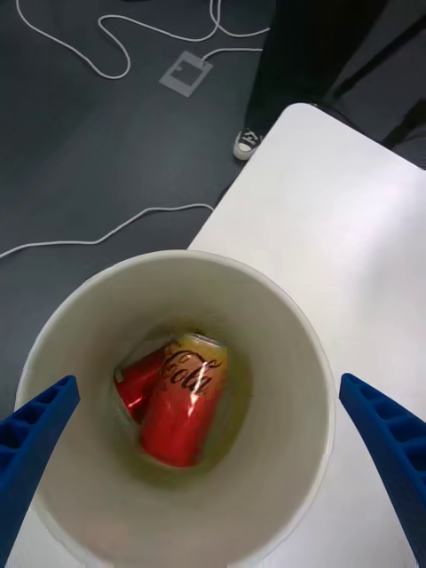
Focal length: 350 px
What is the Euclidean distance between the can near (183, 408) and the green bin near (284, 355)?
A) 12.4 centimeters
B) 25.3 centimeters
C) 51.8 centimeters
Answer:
A)
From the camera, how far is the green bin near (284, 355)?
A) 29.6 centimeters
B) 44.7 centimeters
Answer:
A)
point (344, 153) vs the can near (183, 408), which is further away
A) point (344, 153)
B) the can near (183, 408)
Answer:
A)
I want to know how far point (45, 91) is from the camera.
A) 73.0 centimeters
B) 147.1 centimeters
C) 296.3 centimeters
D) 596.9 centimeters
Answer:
B)
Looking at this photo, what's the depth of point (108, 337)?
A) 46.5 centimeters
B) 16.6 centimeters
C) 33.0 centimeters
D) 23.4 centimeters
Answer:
C)
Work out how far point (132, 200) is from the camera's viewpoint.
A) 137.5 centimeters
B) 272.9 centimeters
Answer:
A)
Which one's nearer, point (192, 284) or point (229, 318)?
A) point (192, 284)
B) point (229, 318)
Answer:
A)
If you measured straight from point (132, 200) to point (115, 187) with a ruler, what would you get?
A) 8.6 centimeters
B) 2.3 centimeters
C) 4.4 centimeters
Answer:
A)
